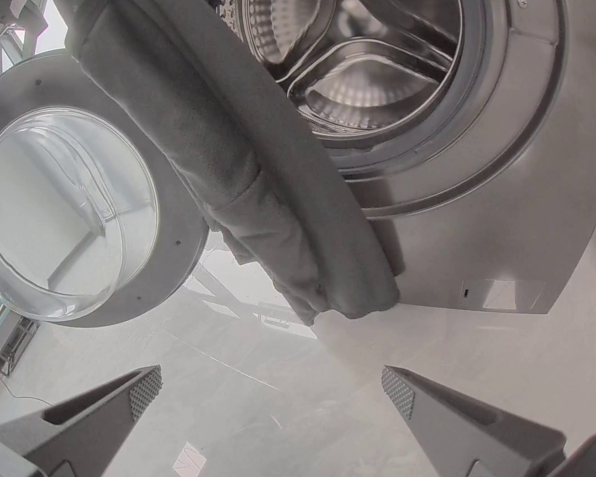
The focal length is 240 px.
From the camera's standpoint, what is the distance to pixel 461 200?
0.25 metres

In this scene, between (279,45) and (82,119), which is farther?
(279,45)

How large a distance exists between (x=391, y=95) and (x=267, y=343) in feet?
2.00

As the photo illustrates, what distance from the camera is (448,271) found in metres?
0.33

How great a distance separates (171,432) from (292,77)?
88.8cm

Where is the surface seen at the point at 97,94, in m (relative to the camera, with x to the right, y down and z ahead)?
(-0.248, -0.191, 0.210)

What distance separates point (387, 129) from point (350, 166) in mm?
76

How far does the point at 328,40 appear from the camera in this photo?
39.7 centimetres

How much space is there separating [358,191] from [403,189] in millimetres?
57

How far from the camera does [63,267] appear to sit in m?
0.26

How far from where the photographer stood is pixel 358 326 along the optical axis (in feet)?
1.53

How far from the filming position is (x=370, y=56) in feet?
1.31

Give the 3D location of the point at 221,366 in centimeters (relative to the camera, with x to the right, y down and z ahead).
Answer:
(-17.9, 31.2, 50.9)

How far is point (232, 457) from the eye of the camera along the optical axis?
0.34 metres

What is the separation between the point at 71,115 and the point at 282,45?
44.7 cm

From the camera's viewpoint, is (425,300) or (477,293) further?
(425,300)

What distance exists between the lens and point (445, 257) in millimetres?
317

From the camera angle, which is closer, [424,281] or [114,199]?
[114,199]

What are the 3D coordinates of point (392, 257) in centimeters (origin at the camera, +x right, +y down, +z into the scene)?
(14.8, 2.9, 36.5)

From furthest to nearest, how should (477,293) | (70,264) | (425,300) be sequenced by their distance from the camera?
(425,300), (477,293), (70,264)

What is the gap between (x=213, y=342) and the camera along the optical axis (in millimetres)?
572

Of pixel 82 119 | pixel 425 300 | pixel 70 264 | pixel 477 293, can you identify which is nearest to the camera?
pixel 82 119

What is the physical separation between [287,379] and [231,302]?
0.30m
